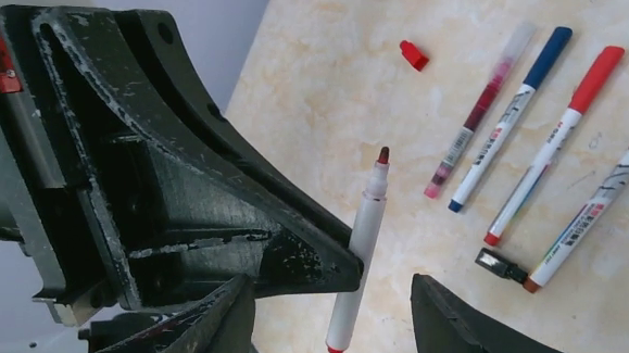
From the tips of the fingers, how far forward along the approach axis is the red pen cap at [604, 63]? 15.9 centimeters.
side-to-side offset of the red pen cap at [604, 63] from fingertips 16.1 centimeters right.
